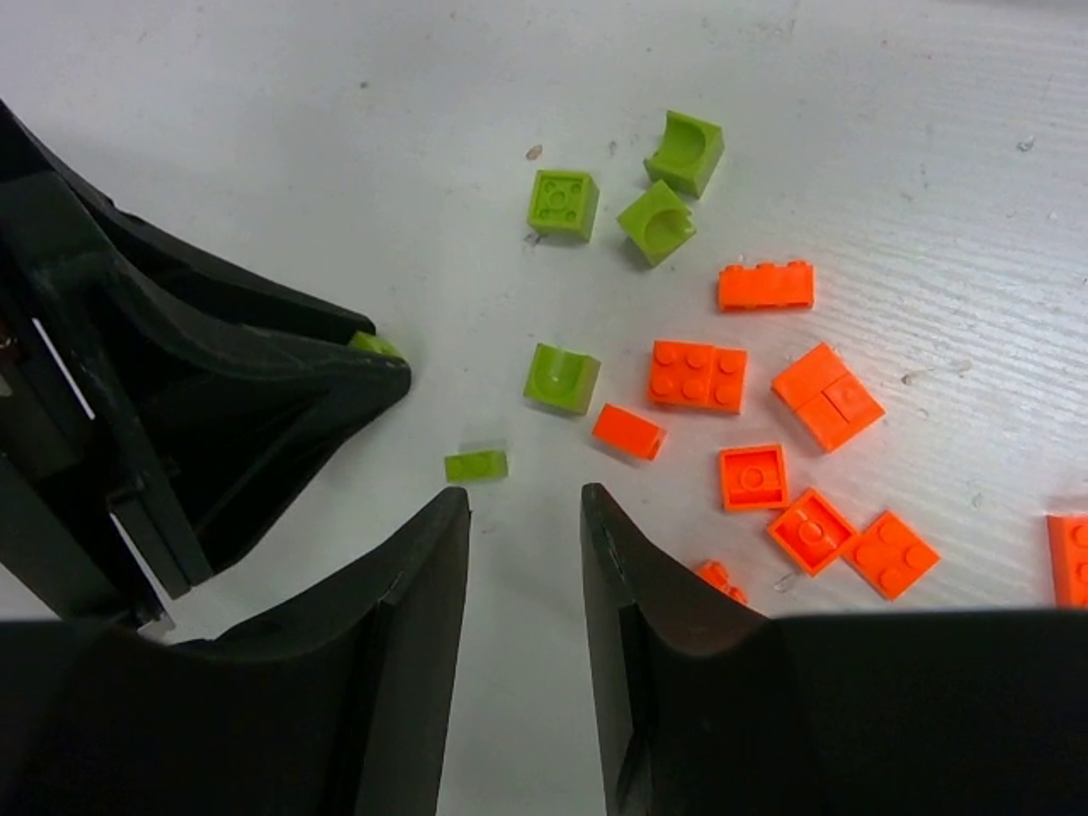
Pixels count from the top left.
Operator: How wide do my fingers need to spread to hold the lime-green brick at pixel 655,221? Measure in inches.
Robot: 0.6in
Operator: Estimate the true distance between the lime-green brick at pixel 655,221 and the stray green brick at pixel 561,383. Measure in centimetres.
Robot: 5.0cm
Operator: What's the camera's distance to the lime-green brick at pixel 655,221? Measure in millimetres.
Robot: 180mm
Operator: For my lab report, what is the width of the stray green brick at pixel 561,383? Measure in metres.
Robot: 0.018m
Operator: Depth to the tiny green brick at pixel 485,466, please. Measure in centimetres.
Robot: 19.5cm
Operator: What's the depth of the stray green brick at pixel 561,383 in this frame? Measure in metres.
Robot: 0.187m
